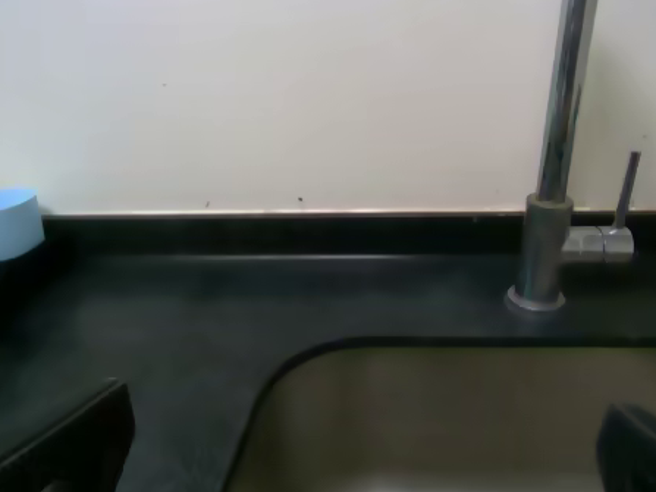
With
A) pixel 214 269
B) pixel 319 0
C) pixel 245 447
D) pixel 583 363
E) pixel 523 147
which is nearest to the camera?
pixel 245 447

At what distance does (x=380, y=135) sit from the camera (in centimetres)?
47.6

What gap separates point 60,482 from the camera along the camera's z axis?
3.11 inches

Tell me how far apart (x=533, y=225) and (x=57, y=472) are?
1.249 ft

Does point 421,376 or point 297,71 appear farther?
point 297,71

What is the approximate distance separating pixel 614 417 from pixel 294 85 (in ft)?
1.404

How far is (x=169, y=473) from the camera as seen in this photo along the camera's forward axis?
0.285 m

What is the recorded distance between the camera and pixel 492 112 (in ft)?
1.504

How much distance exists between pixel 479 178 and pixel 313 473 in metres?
0.318

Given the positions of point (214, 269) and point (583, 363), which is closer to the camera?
point (583, 363)

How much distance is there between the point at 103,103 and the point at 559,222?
0.442 meters

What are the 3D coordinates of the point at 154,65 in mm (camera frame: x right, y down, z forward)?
(-163, -172, 469)

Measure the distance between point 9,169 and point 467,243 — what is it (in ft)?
1.610

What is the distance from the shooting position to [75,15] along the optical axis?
458 mm

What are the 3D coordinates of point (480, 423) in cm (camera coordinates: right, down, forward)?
(13.0, 15.1, 39.8)

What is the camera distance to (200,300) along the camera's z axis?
1.495ft

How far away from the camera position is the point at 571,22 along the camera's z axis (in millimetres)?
339

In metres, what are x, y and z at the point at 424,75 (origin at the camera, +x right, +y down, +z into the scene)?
(0.092, -0.161, 0.449)

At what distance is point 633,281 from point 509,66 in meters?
0.238

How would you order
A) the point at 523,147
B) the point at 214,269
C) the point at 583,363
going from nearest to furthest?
the point at 583,363 < the point at 523,147 < the point at 214,269

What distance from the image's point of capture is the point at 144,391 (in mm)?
351

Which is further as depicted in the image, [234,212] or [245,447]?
[234,212]

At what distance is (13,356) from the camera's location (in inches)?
15.83
